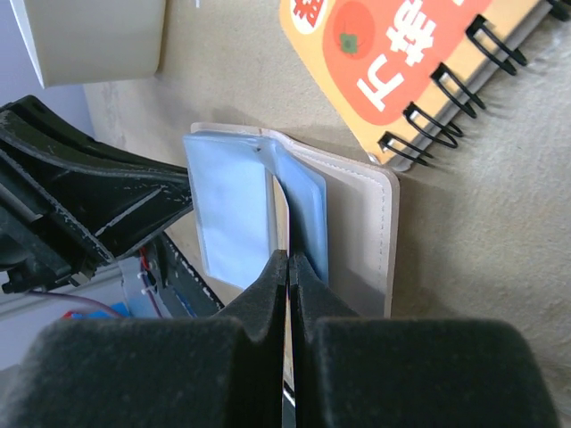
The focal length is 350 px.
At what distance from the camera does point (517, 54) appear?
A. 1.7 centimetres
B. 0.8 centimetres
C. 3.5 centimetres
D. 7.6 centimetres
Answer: D
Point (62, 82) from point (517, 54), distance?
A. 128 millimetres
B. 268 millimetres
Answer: B
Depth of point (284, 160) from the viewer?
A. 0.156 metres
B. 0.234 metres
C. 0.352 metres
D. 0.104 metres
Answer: A
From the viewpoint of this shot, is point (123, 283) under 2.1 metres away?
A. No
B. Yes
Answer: B
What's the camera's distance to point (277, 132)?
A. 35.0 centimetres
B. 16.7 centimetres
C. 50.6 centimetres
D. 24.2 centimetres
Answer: B
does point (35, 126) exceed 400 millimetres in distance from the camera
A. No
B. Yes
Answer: A
